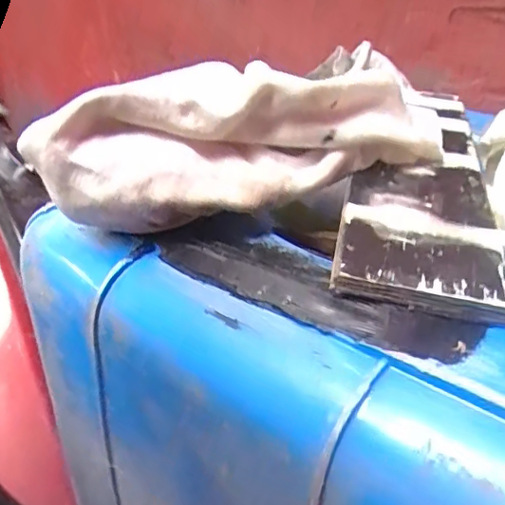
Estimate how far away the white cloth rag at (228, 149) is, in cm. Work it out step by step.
Opposite edges: (22, 157), (403, 76)
Actual size ~ 17.8 cm
Size in pixels = sqrt((403 - 22)**2 + (157 - 76)**2) = 390 px
Focal length ~ 530 px
Distance from the camera = focal length * actual size / size in pixels = 530 * 17.8 / 390 = 24.2 cm
